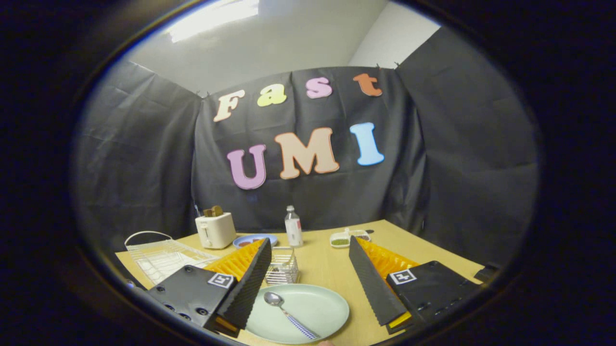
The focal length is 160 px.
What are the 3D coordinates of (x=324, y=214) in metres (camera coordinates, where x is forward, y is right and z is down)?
(0.925, 0.071, 0.241)

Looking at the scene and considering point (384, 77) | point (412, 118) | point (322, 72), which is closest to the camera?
point (412, 118)

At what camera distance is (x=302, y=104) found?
0.986 meters

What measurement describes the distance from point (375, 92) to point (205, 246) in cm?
148.2

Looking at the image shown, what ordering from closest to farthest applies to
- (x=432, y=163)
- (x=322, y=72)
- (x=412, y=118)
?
(x=432, y=163)
(x=412, y=118)
(x=322, y=72)

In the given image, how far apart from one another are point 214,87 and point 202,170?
106.3cm

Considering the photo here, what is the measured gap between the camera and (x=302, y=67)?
47.19 inches

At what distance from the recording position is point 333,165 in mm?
925

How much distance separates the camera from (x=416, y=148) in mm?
780

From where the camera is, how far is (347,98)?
940mm

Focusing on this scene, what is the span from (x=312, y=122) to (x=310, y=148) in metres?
0.206

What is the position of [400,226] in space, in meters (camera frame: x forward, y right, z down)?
(0.779, 0.516, 0.315)

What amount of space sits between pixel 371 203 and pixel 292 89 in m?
1.075

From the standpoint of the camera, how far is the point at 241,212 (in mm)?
1016

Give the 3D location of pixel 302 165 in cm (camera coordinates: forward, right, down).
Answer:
(95.2, -5.7, -9.5)

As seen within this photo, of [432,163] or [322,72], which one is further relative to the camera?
[322,72]

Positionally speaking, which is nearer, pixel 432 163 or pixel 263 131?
pixel 432 163

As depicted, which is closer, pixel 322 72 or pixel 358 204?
pixel 358 204

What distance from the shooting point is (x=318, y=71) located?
3.311 feet

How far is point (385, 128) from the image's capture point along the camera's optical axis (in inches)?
34.42

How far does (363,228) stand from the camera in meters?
0.685

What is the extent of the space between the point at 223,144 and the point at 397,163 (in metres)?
1.213

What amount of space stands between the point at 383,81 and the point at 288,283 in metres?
1.422
